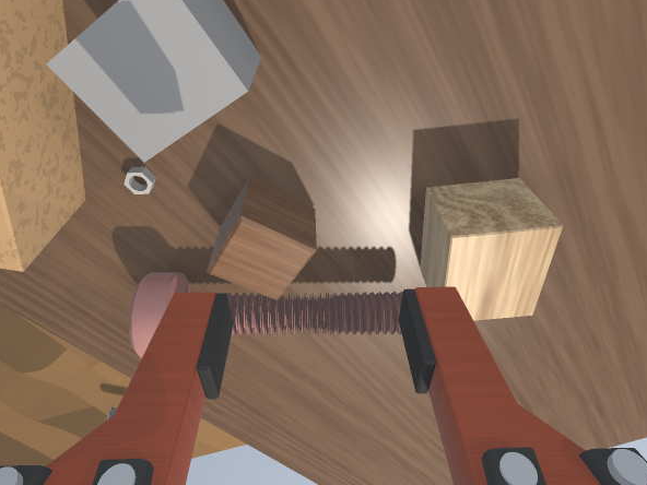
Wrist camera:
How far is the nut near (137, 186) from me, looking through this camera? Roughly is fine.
15 cm
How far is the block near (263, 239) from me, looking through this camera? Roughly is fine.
14 cm
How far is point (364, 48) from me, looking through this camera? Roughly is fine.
13 cm
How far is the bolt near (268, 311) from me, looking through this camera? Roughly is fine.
17 cm
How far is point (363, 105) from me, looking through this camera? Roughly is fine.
14 cm
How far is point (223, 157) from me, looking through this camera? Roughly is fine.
15 cm
